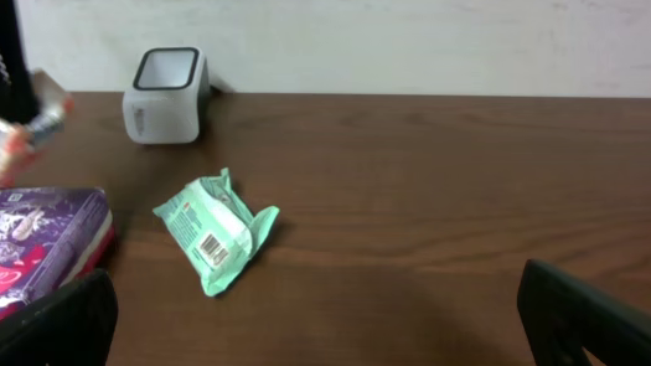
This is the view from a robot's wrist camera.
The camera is 9.6 in above the table.
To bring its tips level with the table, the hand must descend 6.5 in.
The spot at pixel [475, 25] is 4.0 in above the table.
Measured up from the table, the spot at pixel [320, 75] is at 1.1 in.
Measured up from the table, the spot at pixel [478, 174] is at 0.0 in.
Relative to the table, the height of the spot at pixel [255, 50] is 2.6 in.
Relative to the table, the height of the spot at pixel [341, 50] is 2.6 in.
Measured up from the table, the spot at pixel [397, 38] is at 3.3 in.
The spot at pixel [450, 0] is 5.3 in above the table.
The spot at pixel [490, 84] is 0.6 in above the table.
